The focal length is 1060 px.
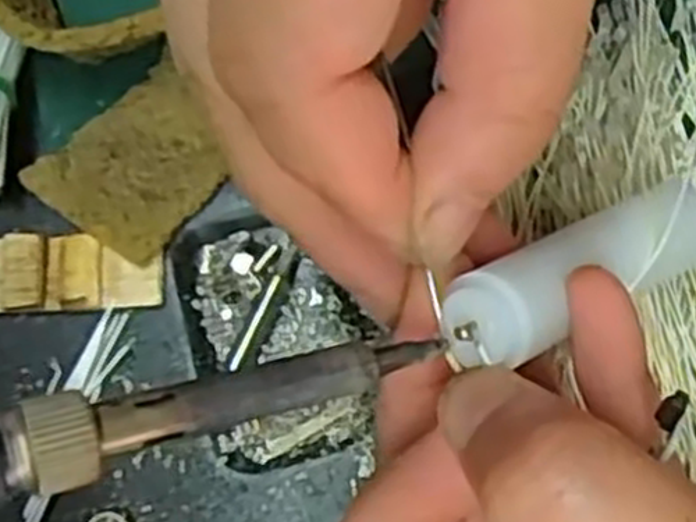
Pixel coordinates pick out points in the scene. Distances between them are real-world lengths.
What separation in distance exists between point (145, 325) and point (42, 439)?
116 millimetres

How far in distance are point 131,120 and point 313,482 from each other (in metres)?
0.10

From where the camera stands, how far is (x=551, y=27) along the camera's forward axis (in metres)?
0.15

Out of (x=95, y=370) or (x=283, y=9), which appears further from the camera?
(x=95, y=370)

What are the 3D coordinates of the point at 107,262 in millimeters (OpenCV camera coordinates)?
(-57, 0, 257)

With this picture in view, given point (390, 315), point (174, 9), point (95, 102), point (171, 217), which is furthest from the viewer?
point (95, 102)

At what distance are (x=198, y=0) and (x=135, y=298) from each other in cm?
11.7

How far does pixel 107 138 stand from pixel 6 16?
0.04 meters

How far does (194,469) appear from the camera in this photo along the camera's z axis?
0.817ft

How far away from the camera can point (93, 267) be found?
0.26 metres

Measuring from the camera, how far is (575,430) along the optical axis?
14.4 centimetres

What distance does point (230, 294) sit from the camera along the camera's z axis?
260 millimetres

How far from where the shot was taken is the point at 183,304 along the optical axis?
0.846 ft

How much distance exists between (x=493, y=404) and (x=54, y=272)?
0.14 meters

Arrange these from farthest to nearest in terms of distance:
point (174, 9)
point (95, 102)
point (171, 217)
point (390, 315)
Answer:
1. point (95, 102)
2. point (171, 217)
3. point (390, 315)
4. point (174, 9)

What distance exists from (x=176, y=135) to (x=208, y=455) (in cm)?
7.8

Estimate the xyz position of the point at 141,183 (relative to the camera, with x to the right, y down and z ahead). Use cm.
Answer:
(-4.9, -1.9, 25.8)

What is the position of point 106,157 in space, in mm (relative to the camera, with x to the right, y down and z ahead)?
(-58, -25, 262)

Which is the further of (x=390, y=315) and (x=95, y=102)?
(x=95, y=102)

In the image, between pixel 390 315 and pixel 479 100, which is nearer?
pixel 479 100

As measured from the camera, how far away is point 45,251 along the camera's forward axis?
0.845ft

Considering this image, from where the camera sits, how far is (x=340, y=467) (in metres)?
0.24

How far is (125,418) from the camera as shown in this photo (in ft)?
0.48
